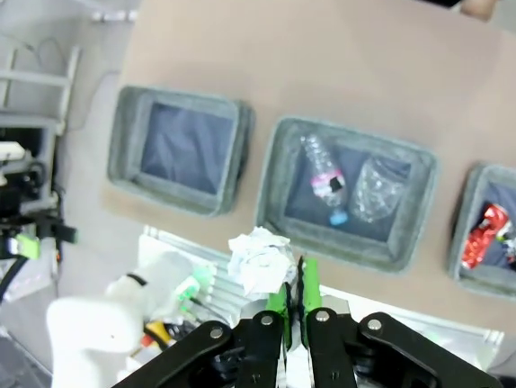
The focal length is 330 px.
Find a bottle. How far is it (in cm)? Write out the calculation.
Location: (328, 183)
Endpoints: (311, 133), (341, 223)
Size in the image = √((341 - 311)² + (223 - 133)²) = 95 px
Real size ≈ 16.9 cm
Distance from the camera = focal length · real size / size in the image = 330 · 16.9 / 95 = 58.7 cm
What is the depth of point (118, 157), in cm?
66.2
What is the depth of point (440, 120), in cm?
55.0
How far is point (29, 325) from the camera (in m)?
2.398
